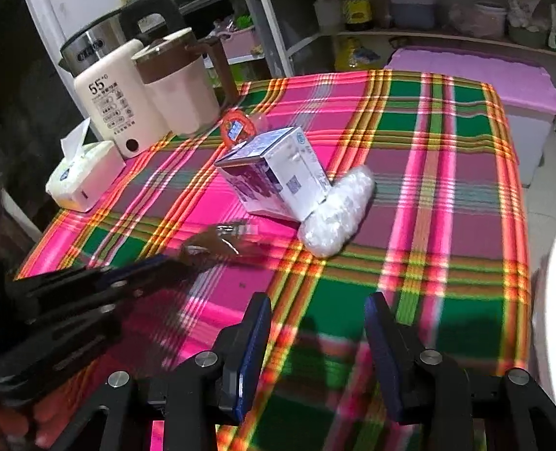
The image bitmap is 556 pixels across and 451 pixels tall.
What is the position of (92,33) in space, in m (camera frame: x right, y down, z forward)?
(-0.263, -0.257, 0.288)

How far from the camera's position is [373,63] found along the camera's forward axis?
1.030 meters

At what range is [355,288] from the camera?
0.169 meters

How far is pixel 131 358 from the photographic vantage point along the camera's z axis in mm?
185

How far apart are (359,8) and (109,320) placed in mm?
1149

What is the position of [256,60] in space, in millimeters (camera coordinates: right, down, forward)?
(-90, -570, 930)

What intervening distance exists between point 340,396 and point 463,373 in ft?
0.279

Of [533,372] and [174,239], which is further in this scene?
[174,239]

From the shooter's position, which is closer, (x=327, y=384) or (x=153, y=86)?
(x=327, y=384)

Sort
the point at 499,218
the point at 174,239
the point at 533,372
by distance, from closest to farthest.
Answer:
1. the point at 533,372
2. the point at 499,218
3. the point at 174,239

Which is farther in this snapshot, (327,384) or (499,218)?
(499,218)

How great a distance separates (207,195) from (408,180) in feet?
0.584

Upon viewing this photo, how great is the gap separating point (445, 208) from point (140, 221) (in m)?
0.280

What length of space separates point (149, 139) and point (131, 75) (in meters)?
0.103

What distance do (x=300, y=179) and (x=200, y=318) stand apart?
11.2cm

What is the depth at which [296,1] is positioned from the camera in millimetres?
866

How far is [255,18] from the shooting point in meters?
0.779

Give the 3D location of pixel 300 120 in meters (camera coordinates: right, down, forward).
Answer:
(0.023, -0.115, 0.315)

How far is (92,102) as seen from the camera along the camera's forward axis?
0.345m

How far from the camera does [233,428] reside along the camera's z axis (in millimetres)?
136

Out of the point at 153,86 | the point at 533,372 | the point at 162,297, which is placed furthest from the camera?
the point at 153,86

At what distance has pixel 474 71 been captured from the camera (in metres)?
0.641

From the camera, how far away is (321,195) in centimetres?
19.3
